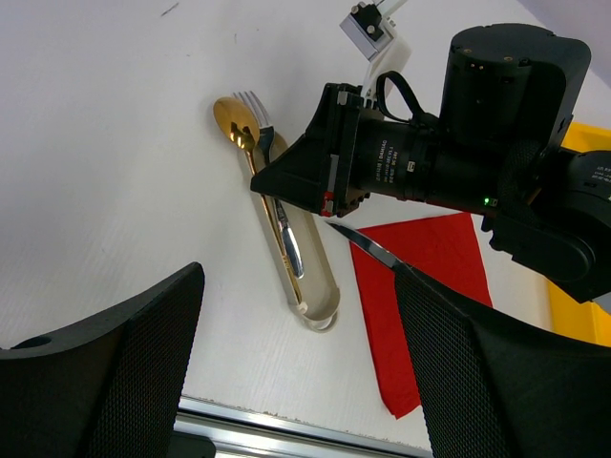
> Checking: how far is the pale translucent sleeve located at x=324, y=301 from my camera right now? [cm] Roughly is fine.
38 centimeters
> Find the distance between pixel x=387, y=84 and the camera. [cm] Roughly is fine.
29 centimeters
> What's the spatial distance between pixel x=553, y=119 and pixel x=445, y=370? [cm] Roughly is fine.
17 centimeters
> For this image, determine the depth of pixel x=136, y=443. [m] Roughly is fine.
0.09 meters
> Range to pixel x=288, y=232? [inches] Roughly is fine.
14 inches
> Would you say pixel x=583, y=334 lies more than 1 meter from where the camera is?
no
